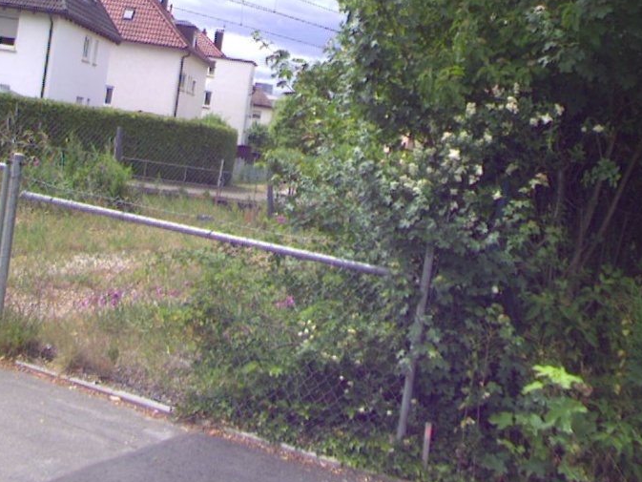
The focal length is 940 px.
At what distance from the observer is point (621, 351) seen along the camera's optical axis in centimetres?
473

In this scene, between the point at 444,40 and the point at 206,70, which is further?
the point at 206,70

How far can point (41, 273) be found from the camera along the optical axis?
8503mm

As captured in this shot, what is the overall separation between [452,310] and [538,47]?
4.13ft

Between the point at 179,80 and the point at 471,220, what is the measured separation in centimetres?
5153

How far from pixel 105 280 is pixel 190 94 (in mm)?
52014

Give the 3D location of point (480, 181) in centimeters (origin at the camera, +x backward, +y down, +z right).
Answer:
(-450, -27, 74)

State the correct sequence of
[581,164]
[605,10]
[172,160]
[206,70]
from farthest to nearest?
[206,70]
[172,160]
[581,164]
[605,10]

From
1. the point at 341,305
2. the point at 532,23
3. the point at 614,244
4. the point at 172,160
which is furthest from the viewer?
the point at 172,160

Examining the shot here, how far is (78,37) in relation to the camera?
137ft

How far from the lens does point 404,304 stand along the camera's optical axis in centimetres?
463

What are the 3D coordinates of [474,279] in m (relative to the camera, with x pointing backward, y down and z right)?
(-4.49, 0.16, 0.70)

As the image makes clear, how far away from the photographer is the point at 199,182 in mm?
35092

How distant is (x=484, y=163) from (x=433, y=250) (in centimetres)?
45

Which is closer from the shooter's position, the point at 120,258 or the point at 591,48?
the point at 591,48

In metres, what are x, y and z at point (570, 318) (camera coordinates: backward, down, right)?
(-4.50, 0.33, 1.13)

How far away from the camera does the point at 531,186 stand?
4800mm

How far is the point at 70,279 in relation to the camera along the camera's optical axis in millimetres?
8423

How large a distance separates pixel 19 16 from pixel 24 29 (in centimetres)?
59

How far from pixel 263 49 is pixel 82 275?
4.15 m

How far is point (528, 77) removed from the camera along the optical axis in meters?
4.52

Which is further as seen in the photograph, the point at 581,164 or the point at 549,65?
the point at 581,164

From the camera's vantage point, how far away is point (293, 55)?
512 centimetres
